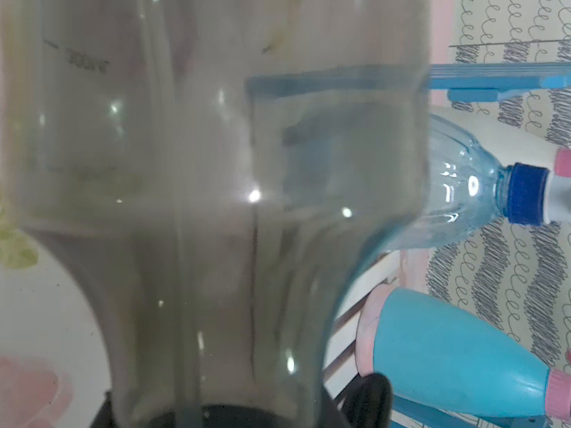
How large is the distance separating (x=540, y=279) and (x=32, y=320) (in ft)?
1.89

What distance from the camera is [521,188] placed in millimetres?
276

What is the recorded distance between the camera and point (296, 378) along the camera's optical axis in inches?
3.23

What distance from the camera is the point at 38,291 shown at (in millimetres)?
211

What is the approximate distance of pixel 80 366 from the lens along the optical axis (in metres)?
0.24

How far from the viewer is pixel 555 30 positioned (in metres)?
0.60

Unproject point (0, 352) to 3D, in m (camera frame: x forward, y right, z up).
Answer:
(0.201, -0.125, -0.056)

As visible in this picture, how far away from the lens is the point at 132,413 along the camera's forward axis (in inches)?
2.86

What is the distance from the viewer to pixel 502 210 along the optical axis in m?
0.28

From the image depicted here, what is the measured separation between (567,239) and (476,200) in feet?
1.25

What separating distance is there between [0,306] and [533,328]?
59.3 cm

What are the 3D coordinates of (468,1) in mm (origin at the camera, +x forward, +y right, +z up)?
(647, 240, 269)

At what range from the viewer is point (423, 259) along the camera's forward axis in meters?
0.65

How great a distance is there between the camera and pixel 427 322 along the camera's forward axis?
17.03 inches

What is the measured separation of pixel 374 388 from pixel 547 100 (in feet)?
1.92

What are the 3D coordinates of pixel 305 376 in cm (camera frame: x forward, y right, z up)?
(8.3, 0.2, -2.4)
